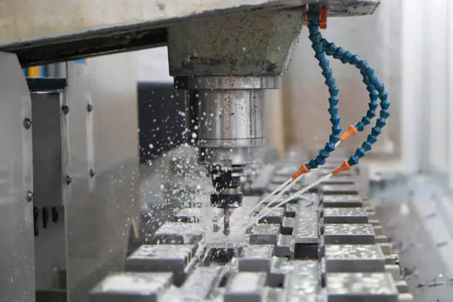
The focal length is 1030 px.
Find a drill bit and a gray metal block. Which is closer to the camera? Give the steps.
Drill bit: at (226, 220), depth ≈ 191.1 cm
Gray metal block: at (161, 260), depth ≈ 162.4 cm
Comparison: 162.4 < 191.1
Answer: gray metal block
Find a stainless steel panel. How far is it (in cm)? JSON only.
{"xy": [47, 149], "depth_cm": 221.6}
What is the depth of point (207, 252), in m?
1.836
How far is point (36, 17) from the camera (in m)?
1.701
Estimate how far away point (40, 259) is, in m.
2.280
